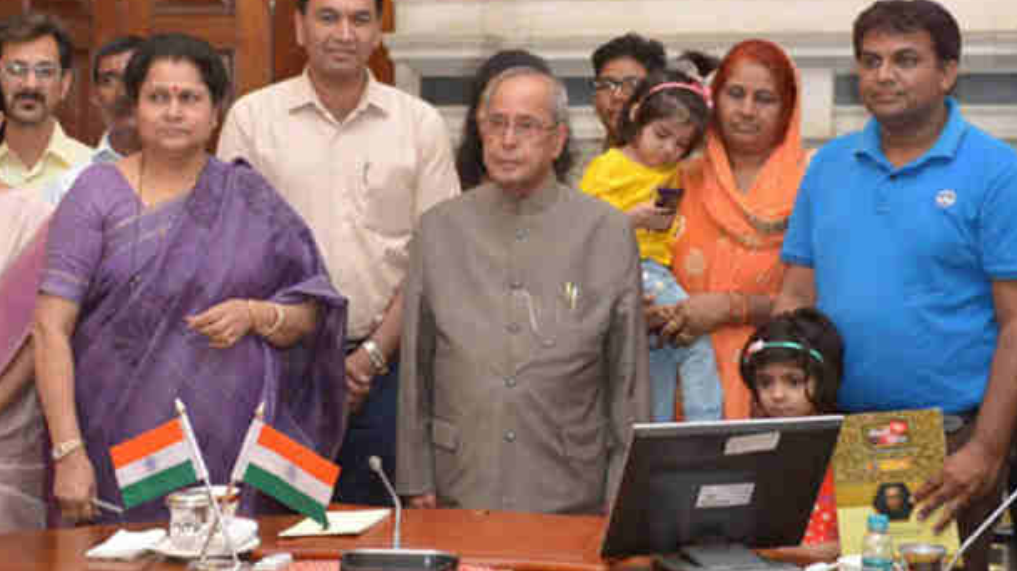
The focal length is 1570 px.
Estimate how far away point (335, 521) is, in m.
2.512
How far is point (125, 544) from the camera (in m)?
2.371
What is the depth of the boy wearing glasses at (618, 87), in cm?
408.6
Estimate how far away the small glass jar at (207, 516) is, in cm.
234.4
